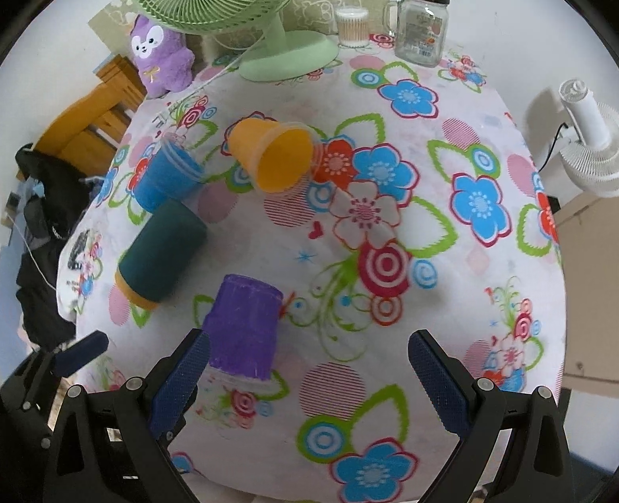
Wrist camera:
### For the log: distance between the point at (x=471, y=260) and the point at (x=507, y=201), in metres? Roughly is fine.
0.10

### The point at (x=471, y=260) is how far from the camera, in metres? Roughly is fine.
0.20

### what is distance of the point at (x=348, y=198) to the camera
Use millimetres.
236

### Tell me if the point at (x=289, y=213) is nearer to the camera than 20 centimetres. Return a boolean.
false

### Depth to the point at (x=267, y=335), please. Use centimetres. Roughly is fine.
18

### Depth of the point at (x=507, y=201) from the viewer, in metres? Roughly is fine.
0.21

